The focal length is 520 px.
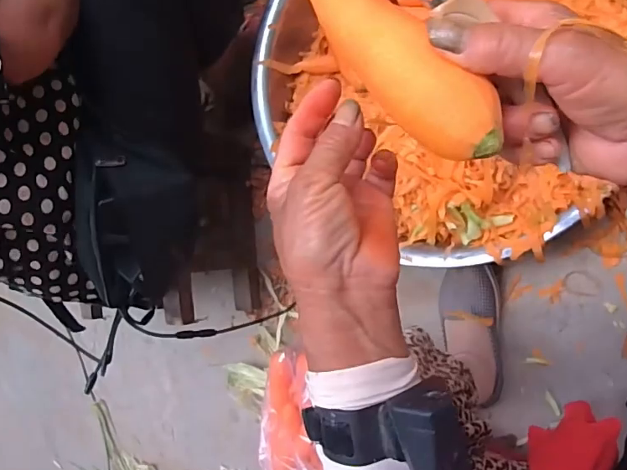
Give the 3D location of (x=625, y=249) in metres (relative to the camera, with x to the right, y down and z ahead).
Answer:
(0.422, 0.021, 0.610)

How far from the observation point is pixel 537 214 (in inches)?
21.31

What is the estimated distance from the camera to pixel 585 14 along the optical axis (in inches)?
20.76

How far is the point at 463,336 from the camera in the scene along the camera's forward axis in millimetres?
675

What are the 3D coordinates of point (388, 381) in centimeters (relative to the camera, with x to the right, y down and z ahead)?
(3.9, 8.0, 27.2)

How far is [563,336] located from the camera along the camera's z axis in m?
0.661

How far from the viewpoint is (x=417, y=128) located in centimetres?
20.7

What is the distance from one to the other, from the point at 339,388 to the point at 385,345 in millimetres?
35

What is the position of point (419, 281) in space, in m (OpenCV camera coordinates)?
(0.162, 0.071, 0.776)

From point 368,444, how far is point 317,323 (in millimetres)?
75

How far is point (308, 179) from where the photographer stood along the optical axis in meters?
0.267

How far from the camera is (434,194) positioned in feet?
1.910

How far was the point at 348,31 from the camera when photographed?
0.740 ft

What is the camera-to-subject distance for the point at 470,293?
2.221ft
